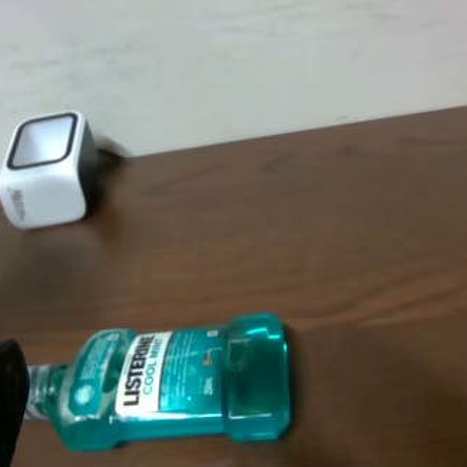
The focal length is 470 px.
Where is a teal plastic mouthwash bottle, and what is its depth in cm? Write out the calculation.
Location: (186, 381)
Edges: (153, 333), (159, 437)
Span in the image = √((159 − 153)² + (437 − 333)²) = 104 px
Physical span ≈ 5.9 cm
Distance from the camera = focal length × physical span / span in the image = 470 × 5.9 / 104 = 26.7 cm
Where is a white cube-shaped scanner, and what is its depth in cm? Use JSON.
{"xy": [46, 179], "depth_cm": 46.6}
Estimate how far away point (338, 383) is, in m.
0.278
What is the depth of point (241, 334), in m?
0.271
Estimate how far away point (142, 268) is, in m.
0.408
